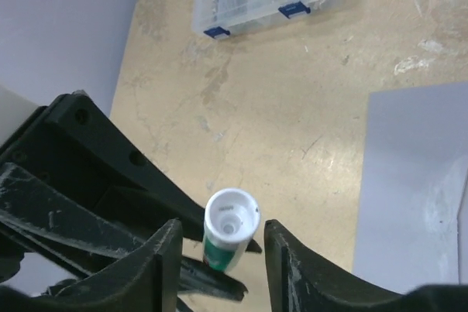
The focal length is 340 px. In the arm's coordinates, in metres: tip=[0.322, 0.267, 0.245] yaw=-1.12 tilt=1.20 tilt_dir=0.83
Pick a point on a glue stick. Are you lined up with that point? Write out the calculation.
Glue stick: pixel (231, 209)
Where the gripper would land if lowered straight down: (222, 249)
Offset right in the image ≈ 0.024 m
Offset up in the image ≈ 0.013 m
Image right, in the arm's axes = (cos(yaw), sin(yaw)) = (cos(-1.12), sin(-1.12)) = (0.436, -0.900)
Image up, in the arm's axes = (-sin(yaw), cos(yaw)) = (0.900, 0.436)
Move = offset right × image right + offset up × image up = 0.024 × (0.436, -0.900) + 0.013 × (0.900, 0.436) = (0.022, -0.016) m
Goal = tip + move = (0.322, 0.267) + (0.022, -0.016) = (0.344, 0.251) m
Distance to move = √(0.022² + (-0.016)²) = 0.027 m
Lined up (within 0.02 m)? 0.027 ≥ 0.02, so no
